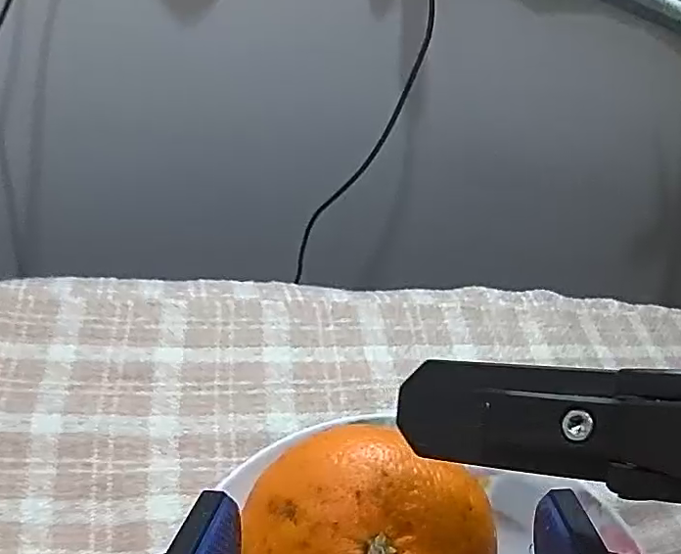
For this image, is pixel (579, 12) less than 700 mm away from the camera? yes
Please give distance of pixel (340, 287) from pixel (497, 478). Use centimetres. 32.8 cm
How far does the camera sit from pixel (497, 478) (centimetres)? 21.6 cm
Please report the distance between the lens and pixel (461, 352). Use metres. 0.306 m
